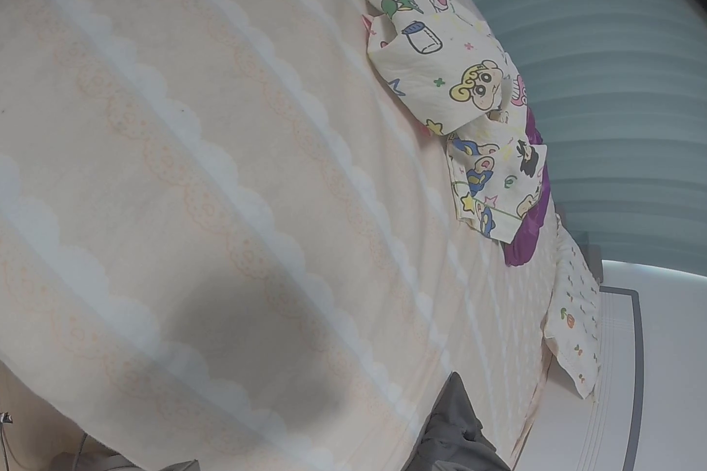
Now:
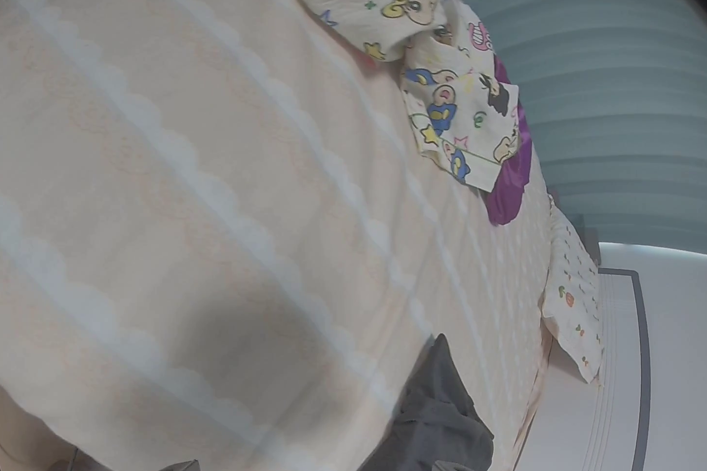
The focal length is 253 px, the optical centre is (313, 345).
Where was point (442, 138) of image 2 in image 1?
[476, 199]
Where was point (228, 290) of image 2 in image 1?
[327, 370]
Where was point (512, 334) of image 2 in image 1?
[516, 359]
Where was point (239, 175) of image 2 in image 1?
[336, 273]
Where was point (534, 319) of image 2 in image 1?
[536, 340]
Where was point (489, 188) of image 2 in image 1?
[509, 240]
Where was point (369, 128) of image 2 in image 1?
[424, 206]
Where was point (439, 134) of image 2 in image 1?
[474, 195]
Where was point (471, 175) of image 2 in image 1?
[495, 229]
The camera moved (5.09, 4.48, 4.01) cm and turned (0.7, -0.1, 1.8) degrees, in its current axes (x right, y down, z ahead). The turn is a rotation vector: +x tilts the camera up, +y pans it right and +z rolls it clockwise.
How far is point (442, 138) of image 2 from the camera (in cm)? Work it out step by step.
Match in image 1: (476, 199)
Lens distortion: too large to triangulate
Estimated depth ≈ 20.7 cm
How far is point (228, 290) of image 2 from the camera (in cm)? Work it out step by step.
Match in image 1: (327, 370)
Lens distortion: small
With the camera's turn undone = (327, 370) rotated by (-0.7, 0.1, -1.8) degrees = (328, 373)
Disparity in x = 328 − 228 = 100 px
Pixels from centre = 328 − 313 = 15 px
Depth = (focal length × move right − pixels from centre × move ahead) / disparity = (253 × 5.09 − 15 × 4.01) / 100 = (1287.77 − 60.15) / 100 = 1227.62 / 100 = 12.3 cm
